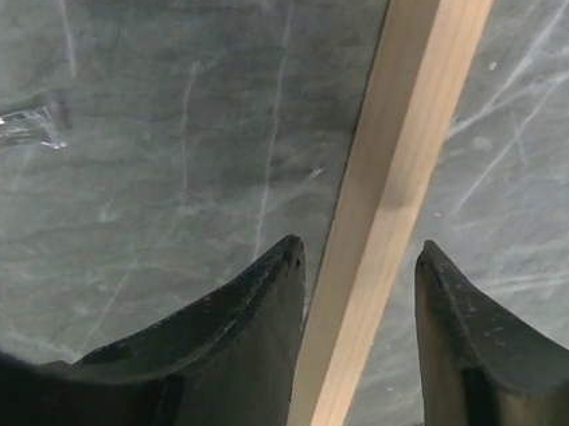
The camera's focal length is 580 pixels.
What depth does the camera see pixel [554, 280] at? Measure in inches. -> Approximately 10.4 in.
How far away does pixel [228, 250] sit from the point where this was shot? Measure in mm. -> It's about 179 mm away.
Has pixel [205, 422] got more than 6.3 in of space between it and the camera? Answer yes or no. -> no
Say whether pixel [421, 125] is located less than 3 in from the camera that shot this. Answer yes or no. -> no
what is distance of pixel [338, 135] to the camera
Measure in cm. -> About 16.4 cm from the camera.
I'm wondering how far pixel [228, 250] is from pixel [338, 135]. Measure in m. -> Straight line: 0.048 m.
